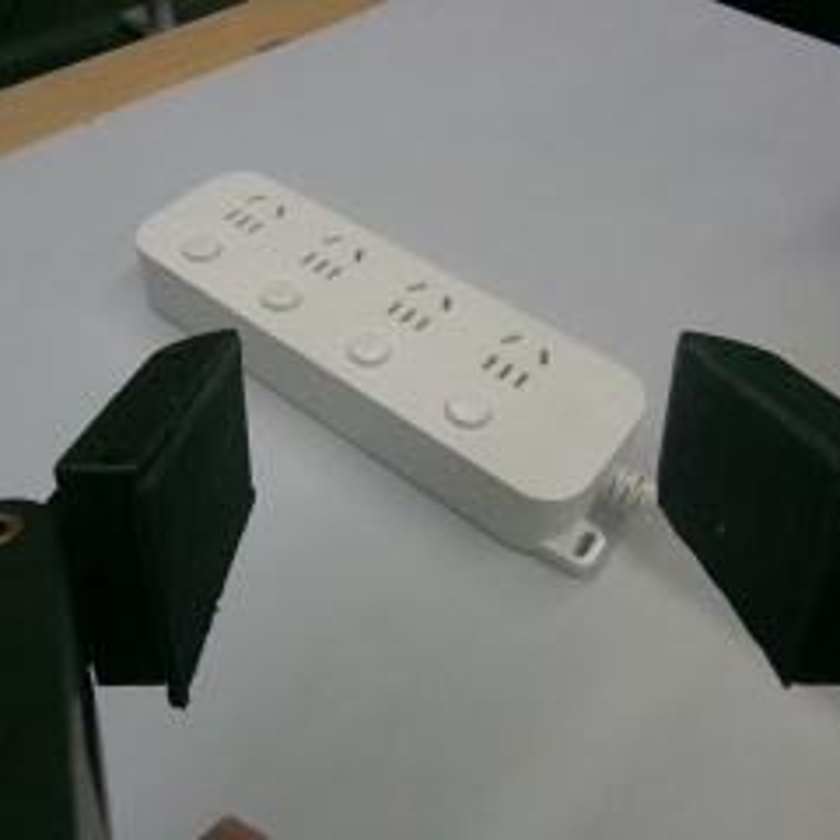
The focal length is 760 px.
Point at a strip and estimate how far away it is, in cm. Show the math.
Location: (390, 330)
Opposite edges: (353, 440), (447, 271)
Size in pixels = √((447 - 353)² + (440 - 271)²) = 193 px
Real size ≈ 7.4 cm
Distance from the camera = focal length · real size / size in pixels = 760 · 7.4 / 193 = 29.1 cm
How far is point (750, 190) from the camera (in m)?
0.382
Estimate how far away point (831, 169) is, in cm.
39.5
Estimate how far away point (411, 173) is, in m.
0.381
